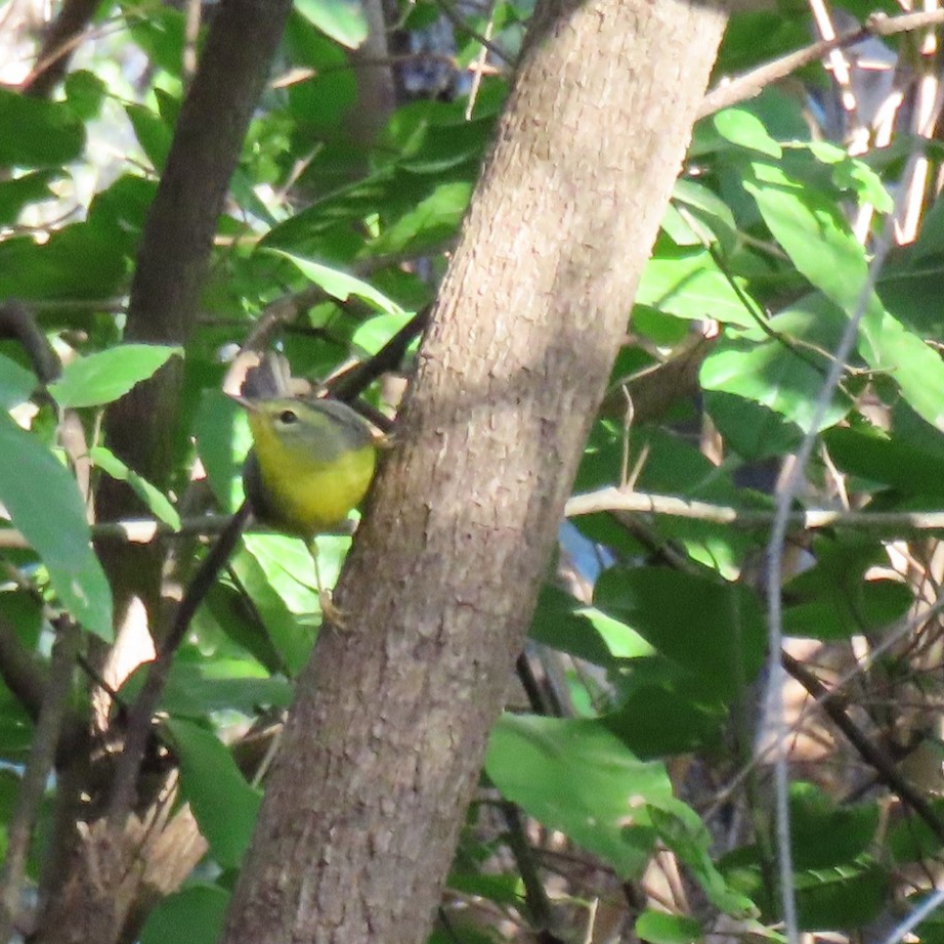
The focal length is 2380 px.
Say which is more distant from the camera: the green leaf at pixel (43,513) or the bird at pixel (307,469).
In terms of distance to the camera, between the green leaf at pixel (43,513) and the bird at pixel (307,469) the larger belongs to the bird.
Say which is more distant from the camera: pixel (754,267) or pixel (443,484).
In terms of distance to the camera, between pixel (754,267) and pixel (443,484) the larger belongs to pixel (754,267).
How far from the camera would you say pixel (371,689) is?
The camera's distance to pixel (371,689) comes out to 75.6 centimetres.
